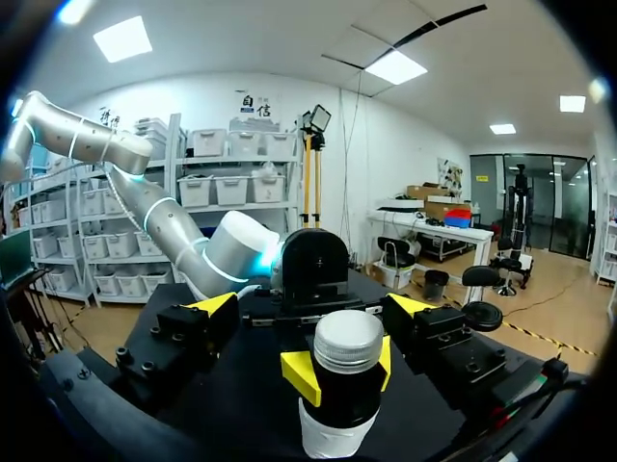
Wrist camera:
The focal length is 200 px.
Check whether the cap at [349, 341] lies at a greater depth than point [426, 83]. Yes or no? no
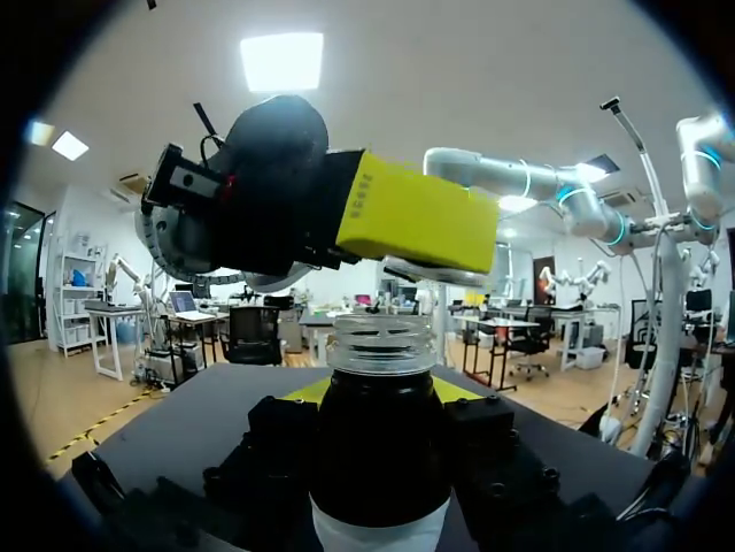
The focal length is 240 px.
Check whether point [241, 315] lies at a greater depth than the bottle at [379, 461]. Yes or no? yes
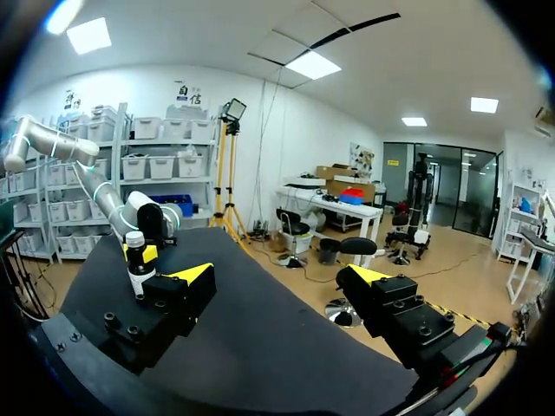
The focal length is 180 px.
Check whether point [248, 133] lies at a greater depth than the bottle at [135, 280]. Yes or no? yes
